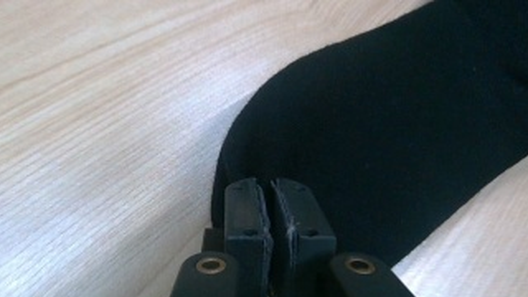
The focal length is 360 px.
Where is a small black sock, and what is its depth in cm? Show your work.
Location: (401, 114)
Edge pixels: (344, 41), (463, 204)
Span in pixels = sqrt((463 - 344)^2 + (204 - 41)^2) = 202 px
Physical span ≈ 9.3 cm
Distance = focal length * physical span / span in pixels = 360 * 9.3 / 202 = 16.6 cm
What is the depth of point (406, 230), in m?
0.140
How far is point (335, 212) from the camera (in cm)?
13.5
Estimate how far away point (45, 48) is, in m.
0.154
